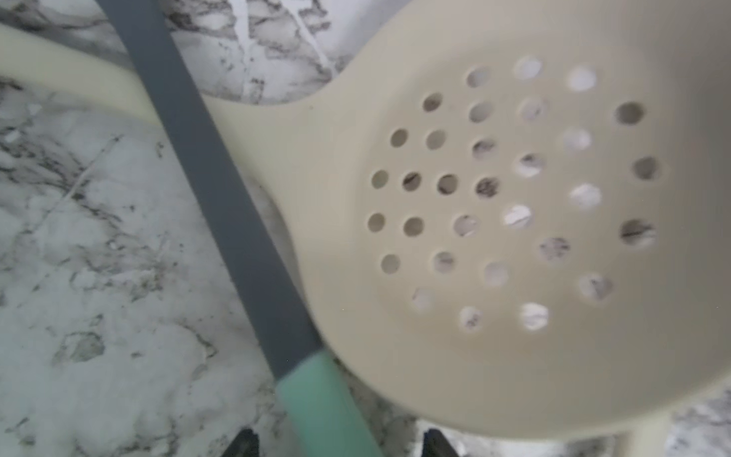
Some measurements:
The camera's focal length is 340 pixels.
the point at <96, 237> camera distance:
0.09 meters.
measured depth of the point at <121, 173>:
0.09 meters.
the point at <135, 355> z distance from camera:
0.09 meters.
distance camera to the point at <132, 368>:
0.09 meters.
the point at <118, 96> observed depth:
0.09 meters.
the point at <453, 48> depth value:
0.09 meters.
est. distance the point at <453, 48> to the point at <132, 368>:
0.12 meters.
